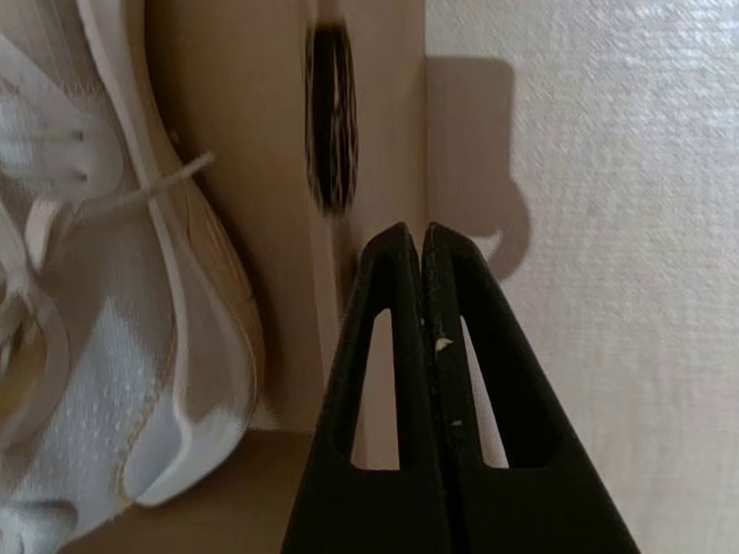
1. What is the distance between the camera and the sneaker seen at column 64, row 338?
The depth is 18.5 centimetres.
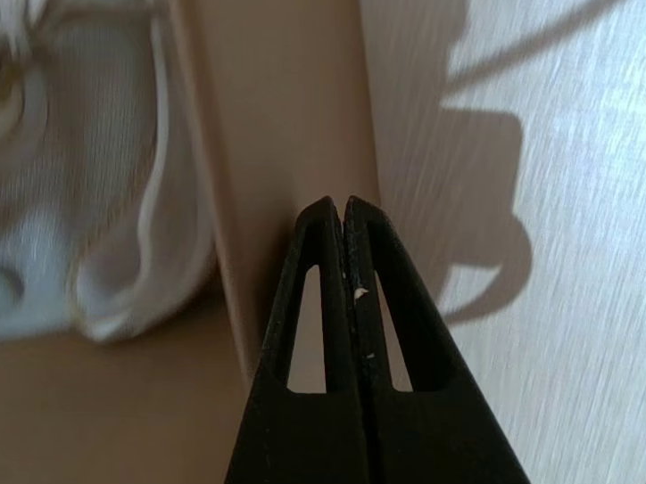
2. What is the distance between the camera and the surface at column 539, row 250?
The depth is 21.8 centimetres.
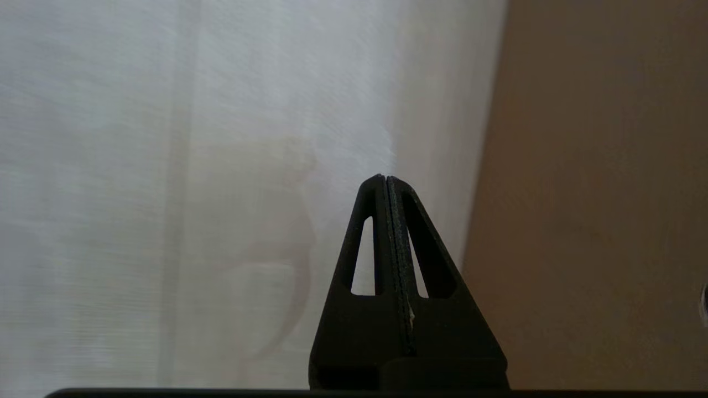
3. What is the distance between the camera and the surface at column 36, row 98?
The depth is 13.9 centimetres.
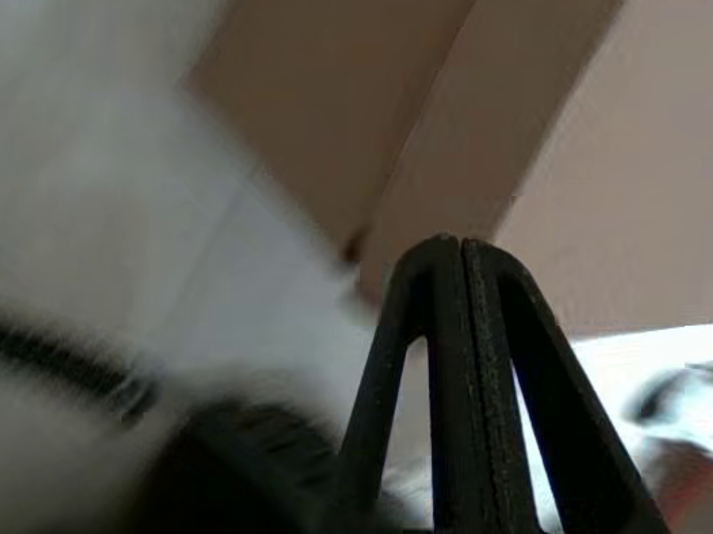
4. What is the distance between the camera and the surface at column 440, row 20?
The depth is 28.5 centimetres.
